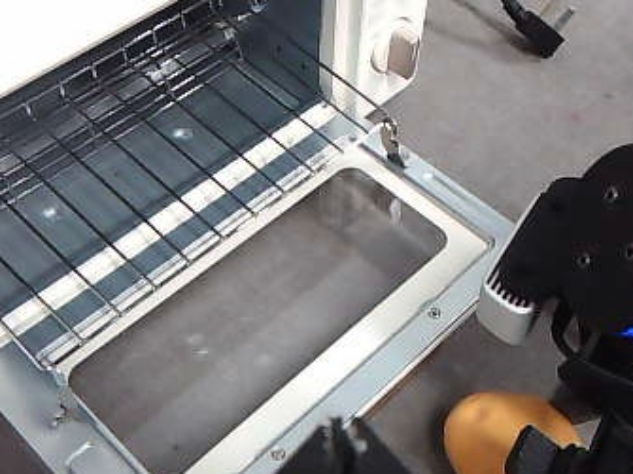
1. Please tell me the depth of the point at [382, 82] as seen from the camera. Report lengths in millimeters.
591 millimeters
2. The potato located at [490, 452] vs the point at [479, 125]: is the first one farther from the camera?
nope
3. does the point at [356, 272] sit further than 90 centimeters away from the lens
nope
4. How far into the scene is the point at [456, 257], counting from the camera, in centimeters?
51 centimeters
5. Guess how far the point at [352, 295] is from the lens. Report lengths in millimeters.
544 millimeters
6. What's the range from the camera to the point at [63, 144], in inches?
22 inches
